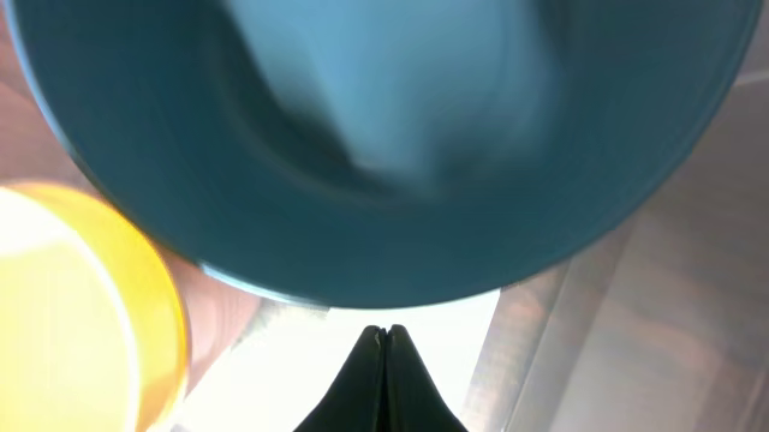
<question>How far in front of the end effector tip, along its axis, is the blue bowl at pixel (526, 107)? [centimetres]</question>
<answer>7.1cm</answer>
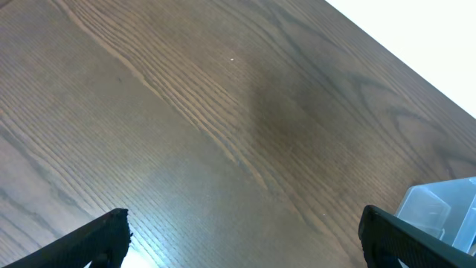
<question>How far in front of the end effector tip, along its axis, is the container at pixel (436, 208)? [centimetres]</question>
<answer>22.9cm</answer>
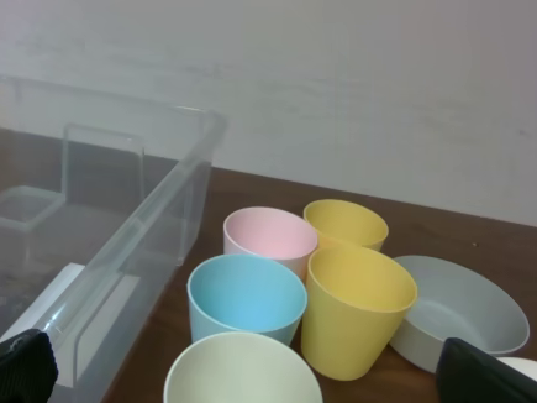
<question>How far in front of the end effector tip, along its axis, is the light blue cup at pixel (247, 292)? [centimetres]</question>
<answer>17.6cm</answer>
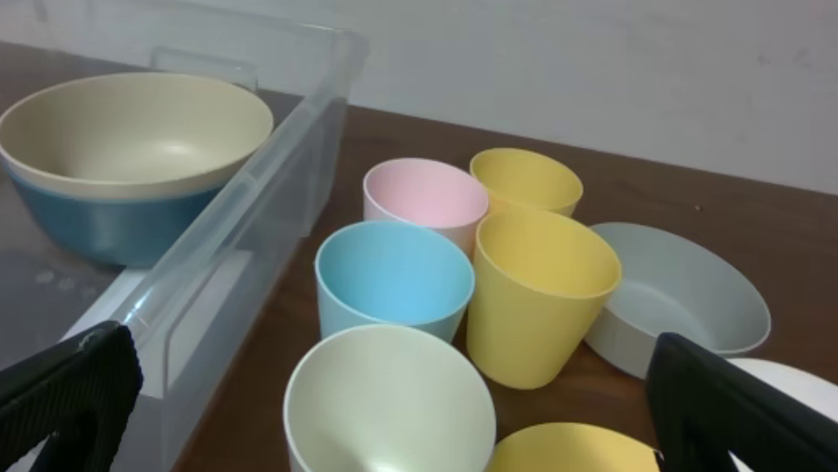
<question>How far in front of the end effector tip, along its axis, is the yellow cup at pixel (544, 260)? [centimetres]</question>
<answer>20.1cm</answer>
